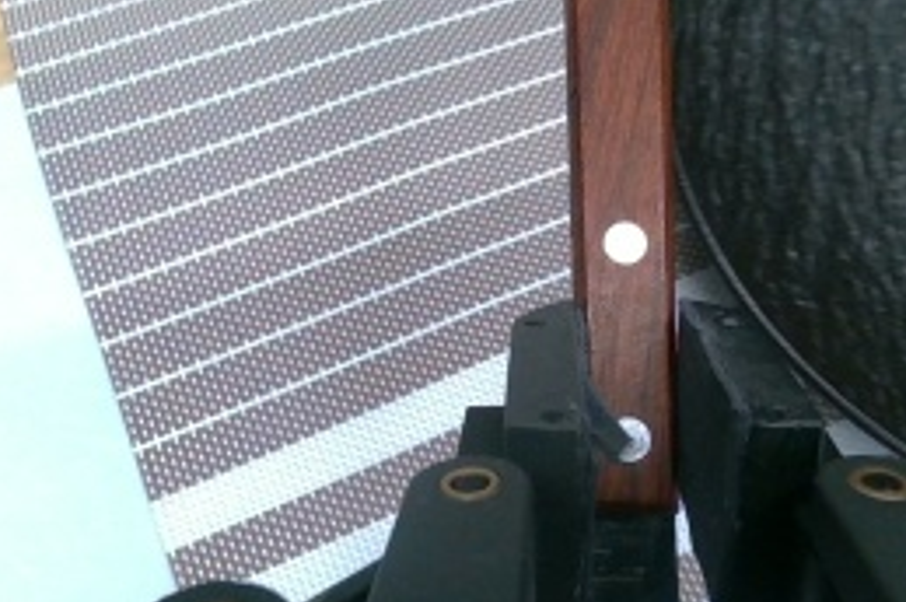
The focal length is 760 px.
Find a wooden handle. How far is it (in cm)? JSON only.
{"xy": [610, 190], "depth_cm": 10.0}
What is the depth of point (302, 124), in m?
0.19
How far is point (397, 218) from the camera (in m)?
0.18
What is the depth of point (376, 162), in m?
0.18
